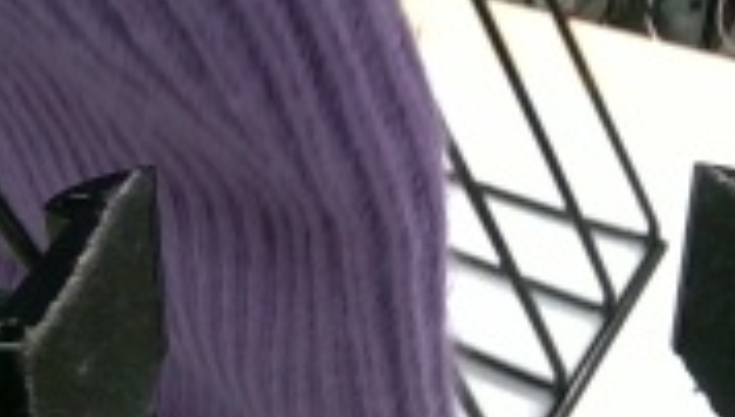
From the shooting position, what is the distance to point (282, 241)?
0.125 meters

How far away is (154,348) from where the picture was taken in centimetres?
9.4

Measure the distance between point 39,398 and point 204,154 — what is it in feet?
0.196

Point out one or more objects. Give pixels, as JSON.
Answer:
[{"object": "black wire stand", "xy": [530, 245]}]

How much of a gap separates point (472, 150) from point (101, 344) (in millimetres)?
244

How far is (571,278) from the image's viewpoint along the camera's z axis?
0.261m

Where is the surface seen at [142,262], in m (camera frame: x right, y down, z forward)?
(-0.023, 0.005, 0.089)

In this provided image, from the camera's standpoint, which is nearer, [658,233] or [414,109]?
[414,109]

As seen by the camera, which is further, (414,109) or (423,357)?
(423,357)

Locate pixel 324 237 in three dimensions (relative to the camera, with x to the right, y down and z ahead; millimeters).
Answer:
(-6, 4, 121)

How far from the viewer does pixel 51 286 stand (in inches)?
2.77

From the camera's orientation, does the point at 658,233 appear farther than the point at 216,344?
Yes

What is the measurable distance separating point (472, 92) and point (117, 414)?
0.880 feet

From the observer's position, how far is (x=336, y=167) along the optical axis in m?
0.111

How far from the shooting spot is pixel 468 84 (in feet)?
1.117

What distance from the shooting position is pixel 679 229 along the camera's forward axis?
0.277 meters

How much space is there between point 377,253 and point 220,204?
0.080ft

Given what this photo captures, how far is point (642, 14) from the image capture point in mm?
1484
